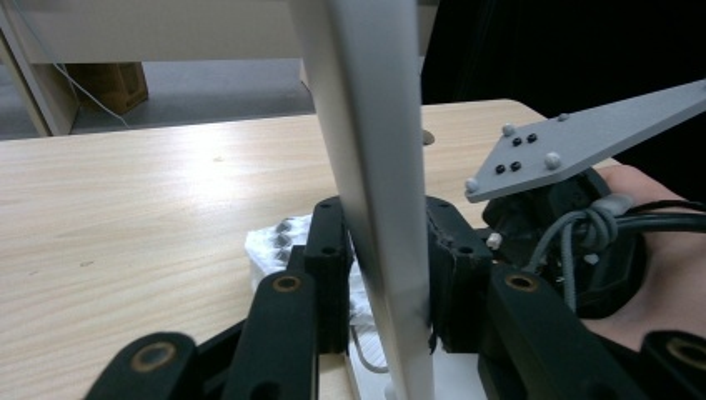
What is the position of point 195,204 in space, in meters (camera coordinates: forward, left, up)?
(0.335, 0.144, -0.004)

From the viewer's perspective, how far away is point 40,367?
0.212 metres

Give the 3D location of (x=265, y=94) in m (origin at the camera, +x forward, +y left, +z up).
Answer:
(2.021, 0.478, 0.595)

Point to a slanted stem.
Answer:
[375, 167]

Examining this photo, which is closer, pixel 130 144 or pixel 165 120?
pixel 130 144

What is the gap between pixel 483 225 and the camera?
0.354 m

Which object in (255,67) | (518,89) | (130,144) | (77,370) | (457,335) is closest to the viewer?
(457,335)

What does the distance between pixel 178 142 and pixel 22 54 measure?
131.5cm

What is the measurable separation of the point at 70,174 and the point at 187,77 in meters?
1.966

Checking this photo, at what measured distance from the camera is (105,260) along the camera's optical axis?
0.274 meters

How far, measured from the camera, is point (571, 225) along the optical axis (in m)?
0.138

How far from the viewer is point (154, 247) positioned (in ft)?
0.951

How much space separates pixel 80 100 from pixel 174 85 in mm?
470

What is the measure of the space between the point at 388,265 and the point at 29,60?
1.716 m

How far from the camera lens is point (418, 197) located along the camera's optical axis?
0.062 metres

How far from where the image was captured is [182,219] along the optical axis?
318 millimetres

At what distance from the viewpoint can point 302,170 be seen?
39.5 cm

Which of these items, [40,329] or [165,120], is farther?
[165,120]
